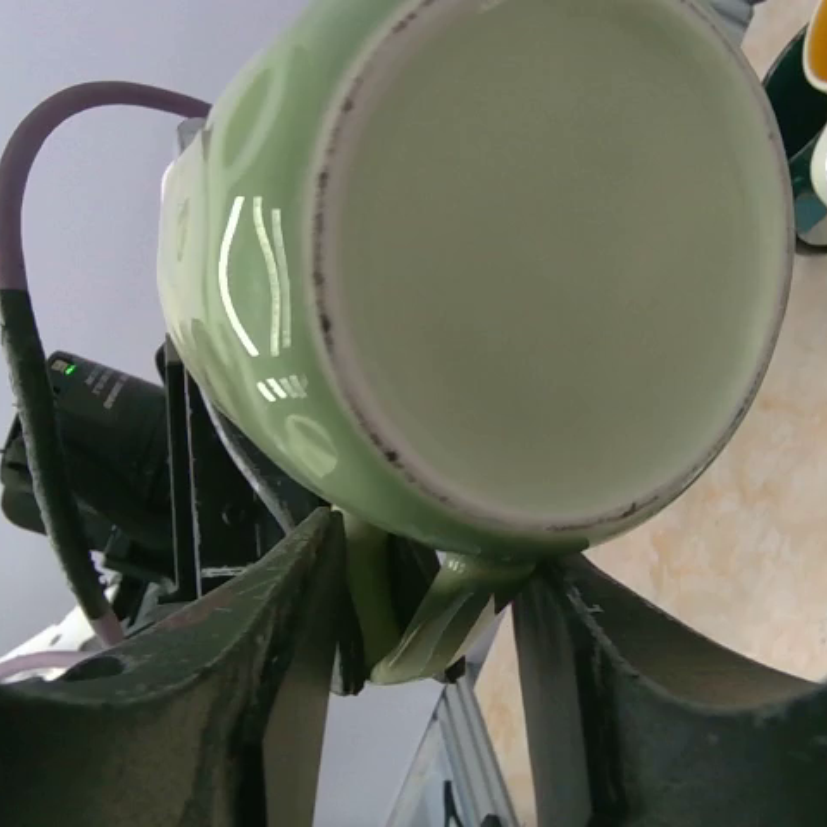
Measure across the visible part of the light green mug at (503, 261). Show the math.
Real size ≈ 8.5 cm
Edges: (235, 421), (767, 105)
Size in pixels = √((767 − 235)² + (421 − 105)²) = 619 px
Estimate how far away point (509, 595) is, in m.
0.115
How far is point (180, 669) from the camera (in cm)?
7.2
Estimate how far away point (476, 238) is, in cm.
9.3
